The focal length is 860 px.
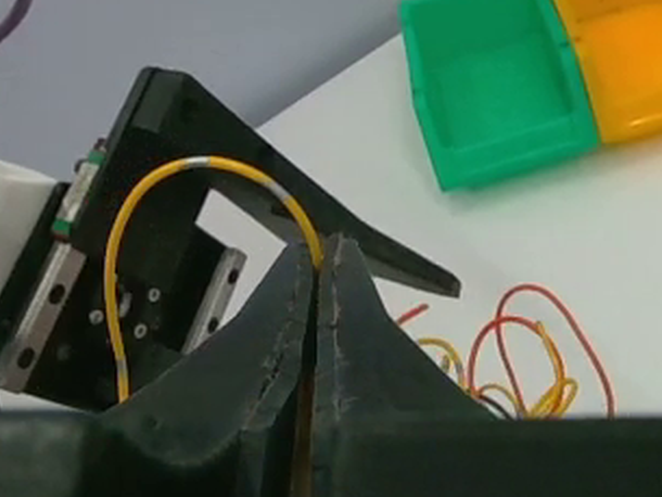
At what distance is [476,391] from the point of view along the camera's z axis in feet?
1.79

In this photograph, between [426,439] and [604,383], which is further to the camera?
[604,383]

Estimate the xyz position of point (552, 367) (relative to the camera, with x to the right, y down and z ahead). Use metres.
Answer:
(0.137, 0.073, 0.539)

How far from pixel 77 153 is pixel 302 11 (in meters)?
0.24

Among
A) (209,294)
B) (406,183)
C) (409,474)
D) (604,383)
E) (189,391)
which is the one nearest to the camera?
(409,474)

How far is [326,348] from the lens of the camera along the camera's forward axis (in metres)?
0.10

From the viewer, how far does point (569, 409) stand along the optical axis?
0.52 m

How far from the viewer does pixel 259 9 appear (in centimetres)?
76.3

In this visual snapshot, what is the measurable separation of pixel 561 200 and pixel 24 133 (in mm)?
447

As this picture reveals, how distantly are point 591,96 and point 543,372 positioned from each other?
20.0 centimetres

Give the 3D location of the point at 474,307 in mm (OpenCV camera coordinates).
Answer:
(97, 39, 587)

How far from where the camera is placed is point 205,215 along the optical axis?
73.9 cm

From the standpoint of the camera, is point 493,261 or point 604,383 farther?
point 493,261

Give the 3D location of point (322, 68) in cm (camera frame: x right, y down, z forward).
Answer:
(-0.8, -17.7, 82.9)

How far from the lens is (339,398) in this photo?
82 millimetres

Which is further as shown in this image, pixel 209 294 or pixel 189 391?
pixel 209 294

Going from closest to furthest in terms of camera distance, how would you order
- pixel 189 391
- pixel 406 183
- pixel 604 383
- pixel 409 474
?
pixel 409 474, pixel 189 391, pixel 604 383, pixel 406 183

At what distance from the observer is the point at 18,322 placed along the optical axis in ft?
0.84

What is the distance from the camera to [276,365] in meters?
0.09

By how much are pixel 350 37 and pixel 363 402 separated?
0.77m

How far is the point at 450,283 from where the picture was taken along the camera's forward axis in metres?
0.30

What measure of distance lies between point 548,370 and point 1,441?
0.53 m

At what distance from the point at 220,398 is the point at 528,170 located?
58.6cm
